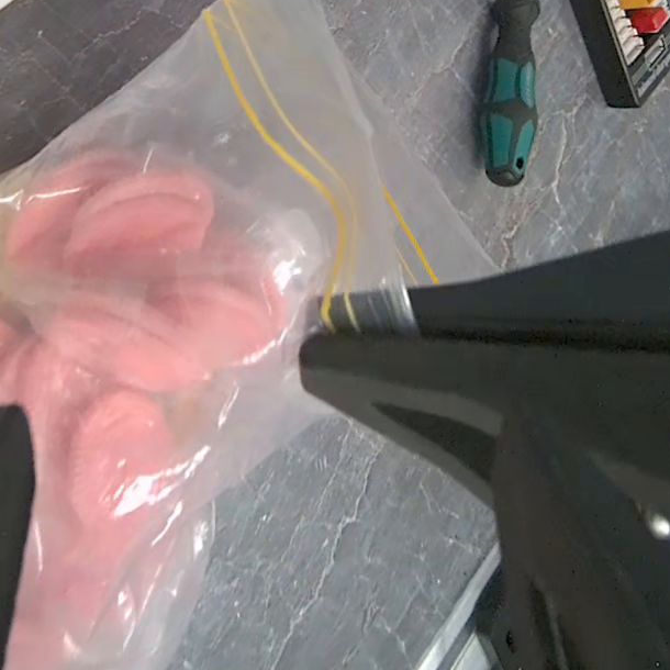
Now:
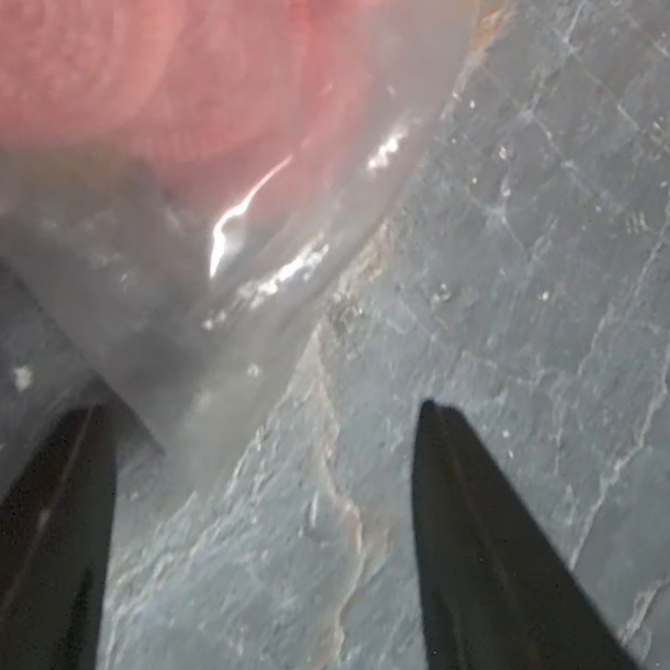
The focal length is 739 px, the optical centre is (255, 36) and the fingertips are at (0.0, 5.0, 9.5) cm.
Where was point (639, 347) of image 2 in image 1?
[319, 538]
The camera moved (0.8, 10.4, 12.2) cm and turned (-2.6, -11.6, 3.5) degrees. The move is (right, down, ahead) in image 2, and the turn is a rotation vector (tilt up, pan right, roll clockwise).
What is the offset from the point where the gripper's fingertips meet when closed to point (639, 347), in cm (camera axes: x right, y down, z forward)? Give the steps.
Same point in image 1: (319, 538)
Lens distortion: small, but non-square pixels can throw off triangulation
Estimated depth: about 16.9 cm
Right of the camera: about 8.8 cm
Down from the camera: about 6.7 cm
From the fingertips = (right, down, depth) - fingertips = (8.8, 6.7, 16.9) - (0.0, 5.0, 9.5) = (8.8, 1.7, 7.4) cm
Is that point where the fingertips would close? no
